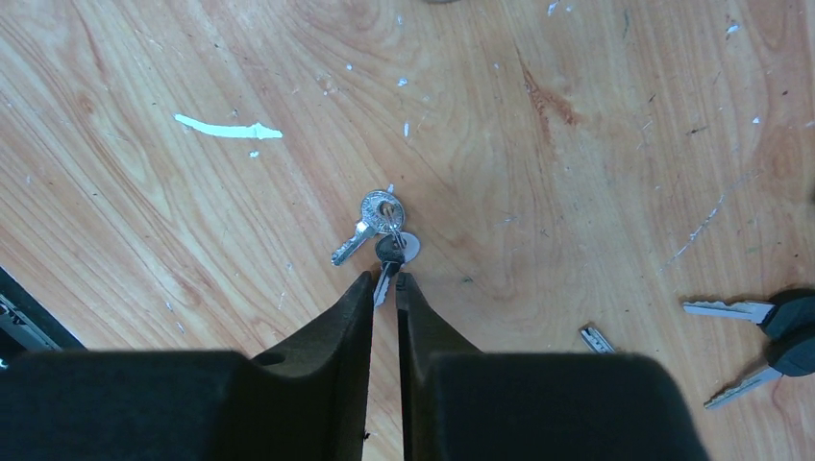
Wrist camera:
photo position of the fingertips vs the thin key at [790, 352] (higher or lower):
higher
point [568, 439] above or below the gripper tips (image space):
below
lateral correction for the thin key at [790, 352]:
right
